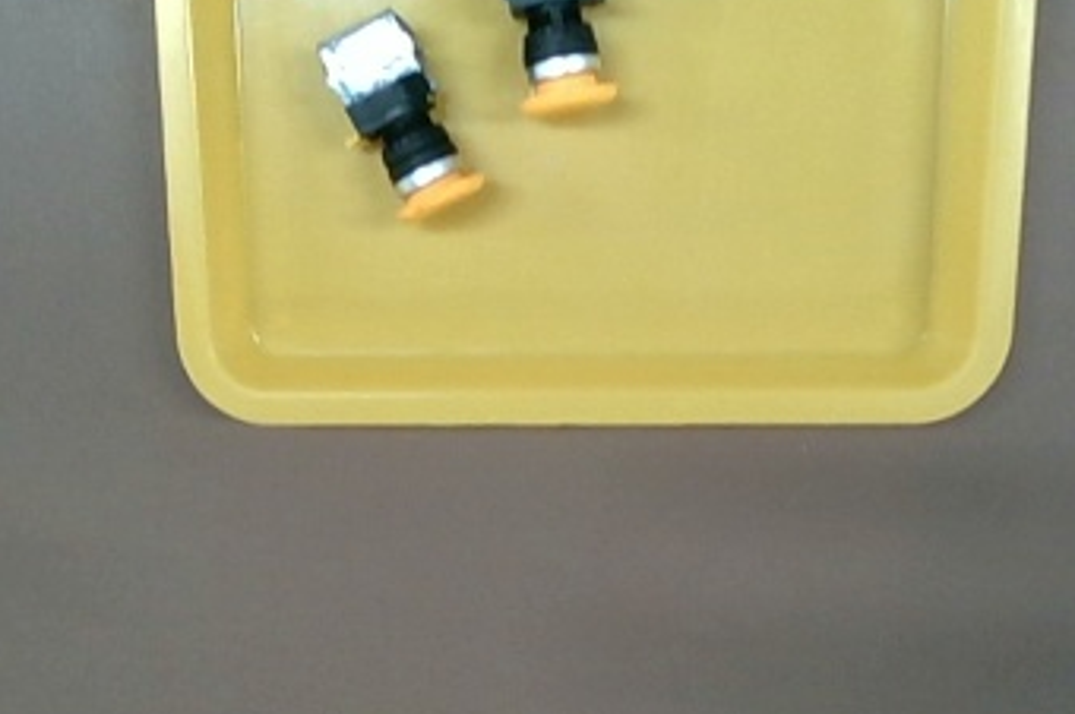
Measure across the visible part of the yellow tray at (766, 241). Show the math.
True size ≈ 33.3 cm
Opposite edges: (162, 64), (1029, 64)
Size in the image = 1029 − 162 = 867 px
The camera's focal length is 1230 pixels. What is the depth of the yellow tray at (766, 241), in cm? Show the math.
Distance = focal length × true size / size in the image = 1230 × 33.3 / 867 = 47.2 cm
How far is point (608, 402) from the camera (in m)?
0.502
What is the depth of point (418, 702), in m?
0.552
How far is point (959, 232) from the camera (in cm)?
48.9
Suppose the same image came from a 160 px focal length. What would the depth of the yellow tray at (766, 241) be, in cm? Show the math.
Distance = focal length × true size / size in the image = 160 × 33.3 / 867 = 6.1 cm
